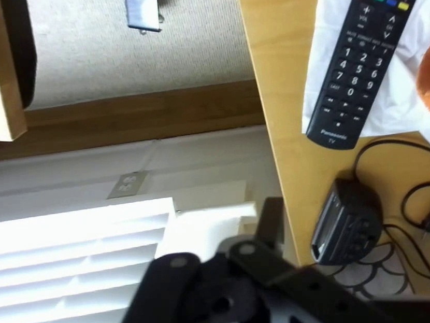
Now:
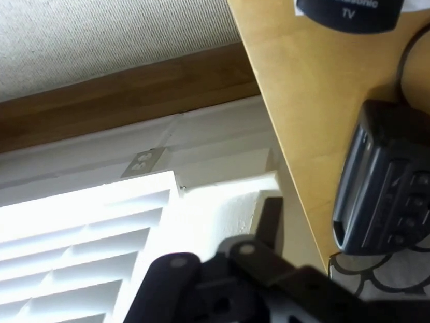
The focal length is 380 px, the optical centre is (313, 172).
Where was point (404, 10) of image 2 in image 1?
[359, 137]
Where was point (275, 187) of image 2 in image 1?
[253, 214]
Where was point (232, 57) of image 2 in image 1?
[210, 95]
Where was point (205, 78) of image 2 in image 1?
[185, 110]
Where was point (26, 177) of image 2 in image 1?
[5, 190]
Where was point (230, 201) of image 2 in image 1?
[217, 224]
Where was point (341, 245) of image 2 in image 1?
[317, 259]
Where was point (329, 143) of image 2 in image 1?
[313, 199]
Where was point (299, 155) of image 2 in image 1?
[294, 205]
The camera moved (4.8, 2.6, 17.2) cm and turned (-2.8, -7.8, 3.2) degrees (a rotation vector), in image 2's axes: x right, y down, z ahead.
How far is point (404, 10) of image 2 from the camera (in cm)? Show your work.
Match in image 1: (359, 137)
Lens distortion: small
Corrected for the turn = (359, 137) rotated by (2.8, 7.8, -3.2) degrees = (410, 113)
Parallax in y = 113 - 10 = 103 px
Pixels from centre = 113 - 172 = -59 px
Depth = (focal length * move down - pixels from centre * move ahead) / parallax = (380 * 2.6 - (-59) * 17.2) / 103 = (988 - (-1014.8)) / 103 = 2002.8 / 103 = 19.4 cm
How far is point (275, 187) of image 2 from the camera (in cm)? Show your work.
Match in image 1: (253, 214)
Lens distortion: small
Corrected for the turn = (253, 214) rotated by (2.8, 7.8, -3.2) degrees = (307, 197)
Parallax in x = 307 - 275 = 32 px
Pixels from centre = 307 - 313 = -6 px
Depth = (focal length * move right - pixels from centre * move ahead) / parallax = (380 * 4.8 - (-6) * 17.2) / 32 = (1824 - (-103.2)) / 32 = 1927.2 / 32 = 60.2 cm
